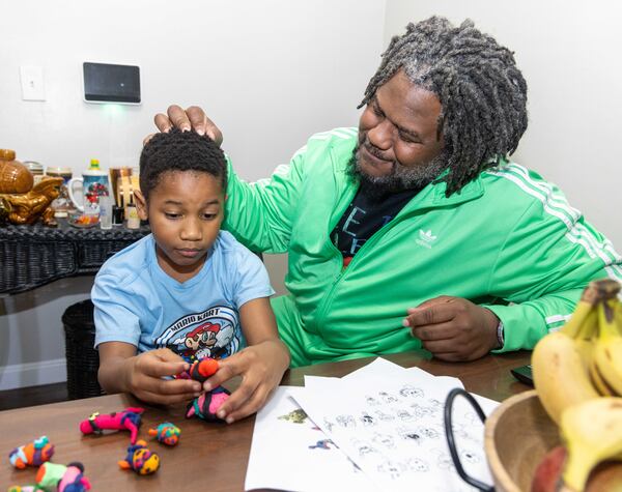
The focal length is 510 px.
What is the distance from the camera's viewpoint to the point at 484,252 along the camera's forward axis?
4.08ft

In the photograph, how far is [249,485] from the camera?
26.6 inches

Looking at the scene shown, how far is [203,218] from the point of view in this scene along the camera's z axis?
1122mm

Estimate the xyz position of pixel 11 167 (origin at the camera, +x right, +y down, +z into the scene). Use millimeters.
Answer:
(-1088, -287, 1854)

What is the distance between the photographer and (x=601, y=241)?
127 cm

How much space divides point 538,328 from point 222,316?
0.72m

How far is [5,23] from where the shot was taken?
2.06 meters

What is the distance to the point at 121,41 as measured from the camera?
224 cm

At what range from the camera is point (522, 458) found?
53cm

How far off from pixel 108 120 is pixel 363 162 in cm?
150

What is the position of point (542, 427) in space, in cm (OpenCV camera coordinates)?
(26, 20, 57)

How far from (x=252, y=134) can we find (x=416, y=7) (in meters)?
1.00

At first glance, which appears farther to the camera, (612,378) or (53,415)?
(53,415)

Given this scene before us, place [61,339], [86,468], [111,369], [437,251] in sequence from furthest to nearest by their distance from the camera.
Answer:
[61,339], [437,251], [111,369], [86,468]

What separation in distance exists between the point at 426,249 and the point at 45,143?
1.81 metres

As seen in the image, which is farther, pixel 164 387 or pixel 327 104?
pixel 327 104

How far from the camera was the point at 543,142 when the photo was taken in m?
1.82

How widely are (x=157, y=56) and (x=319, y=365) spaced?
1829 mm

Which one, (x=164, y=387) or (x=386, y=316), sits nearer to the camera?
(x=164, y=387)

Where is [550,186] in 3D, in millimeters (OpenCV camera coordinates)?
(625, -154, 1328)

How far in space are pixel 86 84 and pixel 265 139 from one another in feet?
2.83

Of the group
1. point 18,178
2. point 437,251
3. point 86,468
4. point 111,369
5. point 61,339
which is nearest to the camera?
point 86,468

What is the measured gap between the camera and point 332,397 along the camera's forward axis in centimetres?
90
